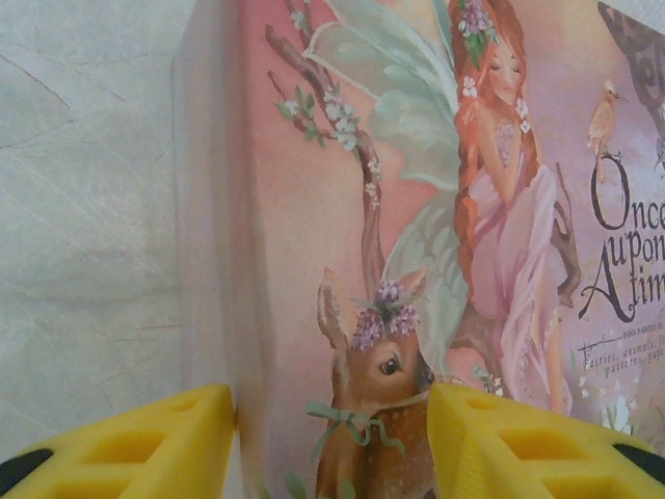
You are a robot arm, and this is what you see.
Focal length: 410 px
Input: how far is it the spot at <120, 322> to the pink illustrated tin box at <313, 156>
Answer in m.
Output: 0.096 meters
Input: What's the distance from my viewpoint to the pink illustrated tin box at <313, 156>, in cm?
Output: 8.9 centimeters
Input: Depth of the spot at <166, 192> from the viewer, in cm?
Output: 14.8 centimeters
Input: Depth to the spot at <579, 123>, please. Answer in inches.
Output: 5.5 inches
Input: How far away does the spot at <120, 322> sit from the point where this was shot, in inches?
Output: 5.5 inches
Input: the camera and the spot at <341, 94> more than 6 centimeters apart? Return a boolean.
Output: True
